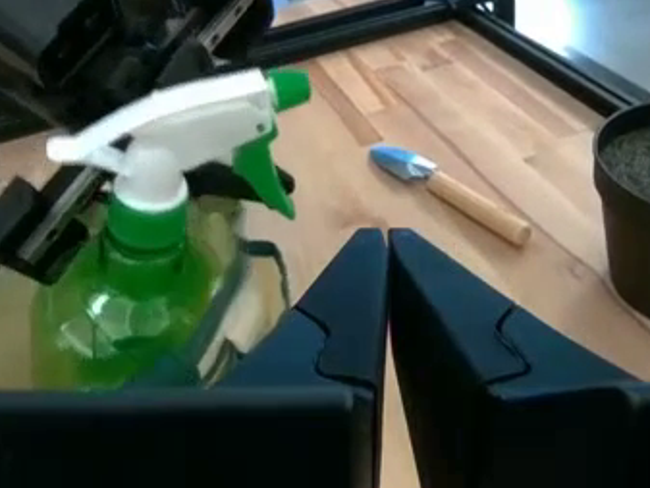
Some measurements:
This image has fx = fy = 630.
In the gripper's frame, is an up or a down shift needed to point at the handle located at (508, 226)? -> down
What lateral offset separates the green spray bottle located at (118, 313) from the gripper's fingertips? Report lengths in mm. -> 100 mm left
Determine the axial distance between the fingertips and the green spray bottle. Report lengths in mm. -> 122 mm
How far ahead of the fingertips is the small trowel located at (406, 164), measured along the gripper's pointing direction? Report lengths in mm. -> 384 mm
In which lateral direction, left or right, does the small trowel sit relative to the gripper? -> right
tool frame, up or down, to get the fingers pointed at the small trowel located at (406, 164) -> down
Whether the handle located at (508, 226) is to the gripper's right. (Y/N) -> Y
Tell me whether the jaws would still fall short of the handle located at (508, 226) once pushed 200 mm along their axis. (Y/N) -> Y
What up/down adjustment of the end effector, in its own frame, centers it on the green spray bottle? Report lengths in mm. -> 96 mm down
